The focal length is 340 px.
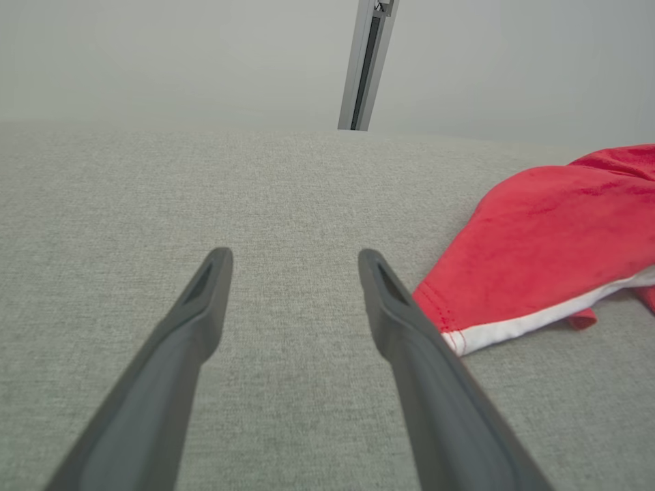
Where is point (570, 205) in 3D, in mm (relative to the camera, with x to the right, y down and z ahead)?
(167, -28, 235)

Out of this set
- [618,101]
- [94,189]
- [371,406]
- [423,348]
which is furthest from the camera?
[618,101]

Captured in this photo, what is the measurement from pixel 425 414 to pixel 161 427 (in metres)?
0.048

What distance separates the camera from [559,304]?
189 millimetres

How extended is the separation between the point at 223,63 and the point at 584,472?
695mm

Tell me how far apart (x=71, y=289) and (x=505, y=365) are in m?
0.232

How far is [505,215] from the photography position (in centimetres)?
22.4

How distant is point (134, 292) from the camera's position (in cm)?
17.4

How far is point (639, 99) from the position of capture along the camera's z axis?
0.794 meters

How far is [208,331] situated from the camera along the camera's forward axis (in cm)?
8.0

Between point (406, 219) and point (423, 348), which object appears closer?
point (423, 348)

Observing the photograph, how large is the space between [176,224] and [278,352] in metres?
0.117

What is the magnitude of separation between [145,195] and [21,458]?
175mm

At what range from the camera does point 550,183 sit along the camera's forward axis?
0.245 meters

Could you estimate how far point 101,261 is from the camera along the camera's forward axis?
186 mm

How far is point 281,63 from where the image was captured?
0.614 meters

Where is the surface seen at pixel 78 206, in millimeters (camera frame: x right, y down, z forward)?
(-176, -28, 221)

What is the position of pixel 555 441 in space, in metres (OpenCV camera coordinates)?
(0.101, 0.087, 0.152)

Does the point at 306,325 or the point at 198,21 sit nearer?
the point at 306,325

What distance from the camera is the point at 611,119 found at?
818 mm

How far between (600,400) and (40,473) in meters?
0.247

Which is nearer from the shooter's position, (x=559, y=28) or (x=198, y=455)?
(x=198, y=455)

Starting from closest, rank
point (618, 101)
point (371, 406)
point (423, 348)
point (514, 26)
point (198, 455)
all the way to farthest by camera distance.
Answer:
point (423, 348) → point (198, 455) → point (371, 406) → point (514, 26) → point (618, 101)
